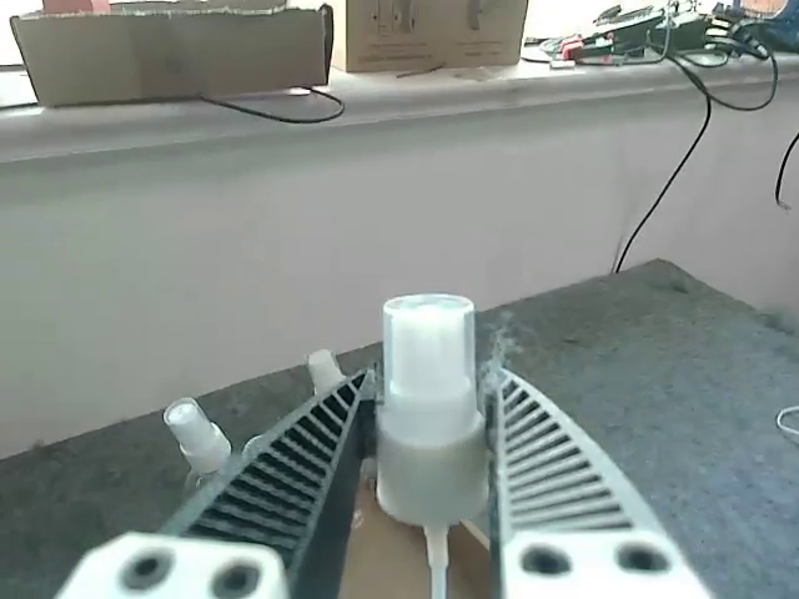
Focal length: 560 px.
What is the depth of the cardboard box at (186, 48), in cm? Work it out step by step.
Physical size ≈ 17.7 cm
Edge pixels: (22, 58), (325, 41)
Apparent size = √((325 - 22)² + (58 - 41)²) = 303 px
Depth = focal length × physical size / apparent size = 560 × 17.7 / 303 = 32.7 cm
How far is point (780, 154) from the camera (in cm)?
78.6
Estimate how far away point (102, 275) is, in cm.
42.8
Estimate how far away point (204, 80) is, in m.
0.359
